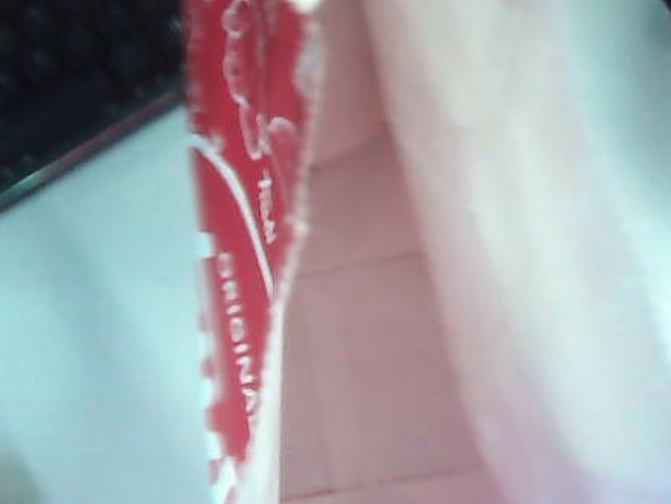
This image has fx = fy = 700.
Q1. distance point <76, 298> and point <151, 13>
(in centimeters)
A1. Around 13.9 cm, point to point.

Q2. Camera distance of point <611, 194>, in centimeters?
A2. Around 35.3 cm.

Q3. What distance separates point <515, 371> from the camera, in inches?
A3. Maybe 13.0 in.

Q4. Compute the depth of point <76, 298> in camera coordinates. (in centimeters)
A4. Maybe 33.4 cm.

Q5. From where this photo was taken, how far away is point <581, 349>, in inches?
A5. 13.1 in.

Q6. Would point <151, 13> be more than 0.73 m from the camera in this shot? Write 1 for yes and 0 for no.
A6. 0

